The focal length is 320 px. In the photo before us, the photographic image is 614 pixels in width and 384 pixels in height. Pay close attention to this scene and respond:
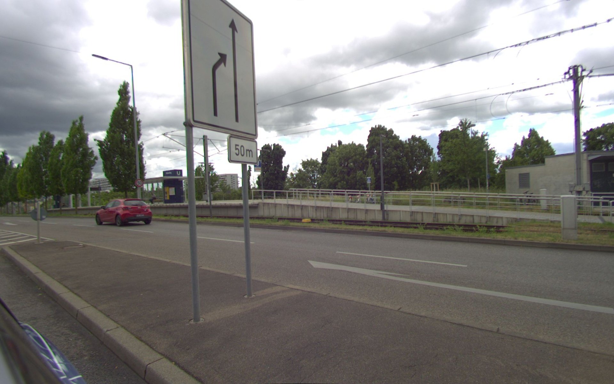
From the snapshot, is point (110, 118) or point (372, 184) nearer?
point (110, 118)

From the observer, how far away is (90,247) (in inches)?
357

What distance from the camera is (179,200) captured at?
113 ft

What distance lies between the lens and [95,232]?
14.5 metres

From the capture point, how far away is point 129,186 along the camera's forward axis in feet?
83.0

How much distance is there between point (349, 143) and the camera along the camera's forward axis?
49352 mm

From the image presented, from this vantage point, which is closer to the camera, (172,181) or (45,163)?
(172,181)

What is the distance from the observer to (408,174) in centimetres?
4395

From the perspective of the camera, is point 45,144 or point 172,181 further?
point 45,144

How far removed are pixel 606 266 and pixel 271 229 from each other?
412 inches

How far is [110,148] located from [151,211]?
457 inches

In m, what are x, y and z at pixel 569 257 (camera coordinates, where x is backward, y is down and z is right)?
(-6.89, 1.39, 5.77)

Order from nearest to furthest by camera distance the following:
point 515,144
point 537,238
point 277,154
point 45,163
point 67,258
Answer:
point 67,258
point 537,238
point 45,163
point 515,144
point 277,154

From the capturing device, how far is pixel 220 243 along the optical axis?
400 inches

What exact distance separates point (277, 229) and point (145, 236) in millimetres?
5266

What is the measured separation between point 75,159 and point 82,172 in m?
2.04

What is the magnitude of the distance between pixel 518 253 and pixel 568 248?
1.57 meters

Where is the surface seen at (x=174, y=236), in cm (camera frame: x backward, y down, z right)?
(-1251, 172, -500)

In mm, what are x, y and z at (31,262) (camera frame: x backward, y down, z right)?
(-6852, 1499, -5818)

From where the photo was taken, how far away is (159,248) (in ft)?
31.2

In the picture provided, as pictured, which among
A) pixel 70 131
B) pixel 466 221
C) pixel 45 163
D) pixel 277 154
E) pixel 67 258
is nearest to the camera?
pixel 67 258

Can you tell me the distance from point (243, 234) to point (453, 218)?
34.0ft

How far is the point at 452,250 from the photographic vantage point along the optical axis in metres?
8.05
